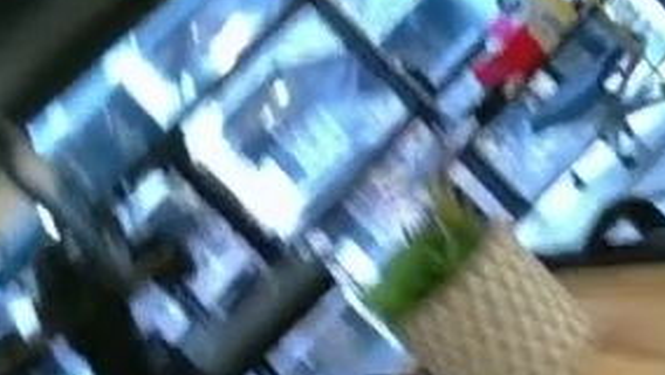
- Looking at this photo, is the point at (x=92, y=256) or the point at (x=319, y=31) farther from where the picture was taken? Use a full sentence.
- Of the point at (x=92, y=256) and the point at (x=319, y=31), the camera is farther from the point at (x=319, y=31).
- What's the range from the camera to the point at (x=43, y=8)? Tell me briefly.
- The point at (x=43, y=8) is at a depth of 332cm.
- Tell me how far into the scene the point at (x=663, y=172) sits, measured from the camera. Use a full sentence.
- The distance from the camera to the point at (x=663, y=172) comes out to 281cm.
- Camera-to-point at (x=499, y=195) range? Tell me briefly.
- The point at (x=499, y=195) lies at roughly 326cm from the camera.
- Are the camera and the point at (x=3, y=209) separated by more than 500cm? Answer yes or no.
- No.
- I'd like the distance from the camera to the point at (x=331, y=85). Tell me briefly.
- The point at (x=331, y=85) lies at roughly 348cm from the camera.
